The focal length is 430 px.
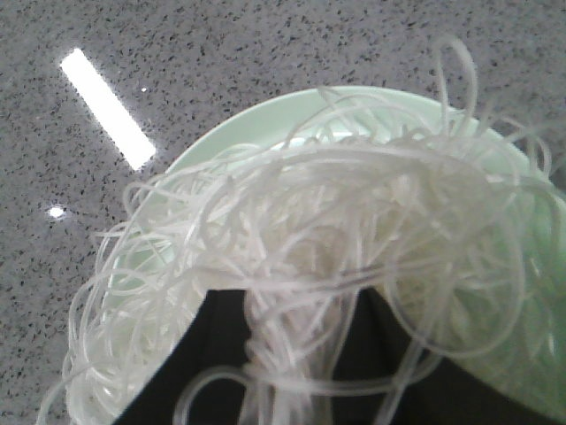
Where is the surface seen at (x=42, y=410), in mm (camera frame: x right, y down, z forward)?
(-111, 97, 204)

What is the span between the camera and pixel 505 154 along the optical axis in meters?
0.156

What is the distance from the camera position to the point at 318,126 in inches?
7.49

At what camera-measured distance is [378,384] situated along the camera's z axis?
0.249ft

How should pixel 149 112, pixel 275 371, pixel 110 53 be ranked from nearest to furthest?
pixel 275 371 < pixel 149 112 < pixel 110 53

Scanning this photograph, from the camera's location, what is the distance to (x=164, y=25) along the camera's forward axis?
25.4 cm

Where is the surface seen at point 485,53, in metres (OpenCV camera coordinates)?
(0.089, -0.064, 0.190)

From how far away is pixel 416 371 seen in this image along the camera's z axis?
0.075m

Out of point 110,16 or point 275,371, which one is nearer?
point 275,371

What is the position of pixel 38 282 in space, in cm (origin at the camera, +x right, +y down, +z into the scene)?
(-12.6, 4.2, 22.9)

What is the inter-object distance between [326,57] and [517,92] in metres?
0.086

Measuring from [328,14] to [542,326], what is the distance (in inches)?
6.60

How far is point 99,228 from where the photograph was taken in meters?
0.226

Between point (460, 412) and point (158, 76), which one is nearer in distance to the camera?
point (460, 412)

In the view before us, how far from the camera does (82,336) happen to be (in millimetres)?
189

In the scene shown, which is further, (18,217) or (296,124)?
(18,217)

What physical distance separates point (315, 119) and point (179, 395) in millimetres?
140

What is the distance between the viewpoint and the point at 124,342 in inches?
6.71

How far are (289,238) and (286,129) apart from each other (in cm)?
8.5

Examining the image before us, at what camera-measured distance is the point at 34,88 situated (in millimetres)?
273

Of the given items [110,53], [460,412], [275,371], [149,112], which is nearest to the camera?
[460,412]

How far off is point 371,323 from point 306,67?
0.507 ft

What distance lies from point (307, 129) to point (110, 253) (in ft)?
0.375
